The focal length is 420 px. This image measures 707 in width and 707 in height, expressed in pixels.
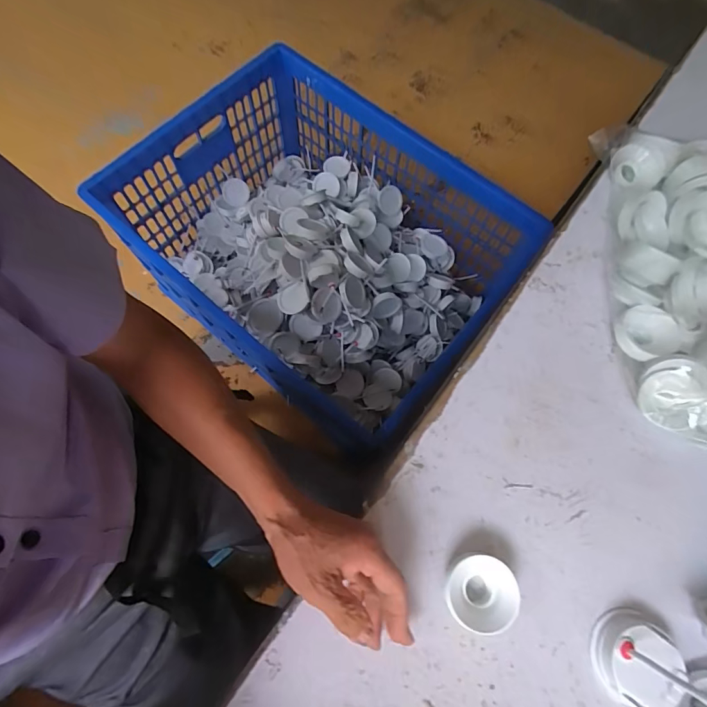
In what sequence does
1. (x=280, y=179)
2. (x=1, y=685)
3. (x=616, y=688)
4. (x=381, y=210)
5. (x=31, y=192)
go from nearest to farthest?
(x=31, y=192) → (x=616, y=688) → (x=1, y=685) → (x=381, y=210) → (x=280, y=179)

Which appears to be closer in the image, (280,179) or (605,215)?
(605,215)

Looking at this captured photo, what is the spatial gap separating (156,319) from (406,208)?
0.931 m

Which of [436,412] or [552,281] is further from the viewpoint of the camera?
[552,281]

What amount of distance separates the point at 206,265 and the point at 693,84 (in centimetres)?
108.3

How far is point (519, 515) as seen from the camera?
1.289 ft

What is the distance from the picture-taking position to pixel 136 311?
1.225ft

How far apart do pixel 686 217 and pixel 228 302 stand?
3.020 feet

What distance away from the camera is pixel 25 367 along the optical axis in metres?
0.243

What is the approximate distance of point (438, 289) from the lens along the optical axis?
1115 mm

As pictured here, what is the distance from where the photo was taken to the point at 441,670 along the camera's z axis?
352 millimetres

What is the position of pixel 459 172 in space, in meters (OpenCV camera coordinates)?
(0.248, -0.426, 0.992)

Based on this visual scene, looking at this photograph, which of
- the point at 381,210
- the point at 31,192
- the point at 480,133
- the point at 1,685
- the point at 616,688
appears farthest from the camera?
the point at 480,133

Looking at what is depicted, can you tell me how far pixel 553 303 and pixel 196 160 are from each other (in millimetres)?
1009

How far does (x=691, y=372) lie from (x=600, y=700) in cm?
29.3

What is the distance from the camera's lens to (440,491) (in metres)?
0.398

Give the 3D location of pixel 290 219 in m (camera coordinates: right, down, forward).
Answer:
(-0.149, -0.315, 0.993)

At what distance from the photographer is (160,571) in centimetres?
46.9

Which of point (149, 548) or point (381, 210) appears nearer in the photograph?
point (149, 548)

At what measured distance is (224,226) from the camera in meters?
1.198

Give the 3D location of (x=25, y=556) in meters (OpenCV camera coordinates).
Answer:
(-0.237, 0.146, 0.304)

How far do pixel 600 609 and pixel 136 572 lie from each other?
0.453 meters

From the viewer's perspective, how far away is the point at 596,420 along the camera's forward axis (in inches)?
16.81
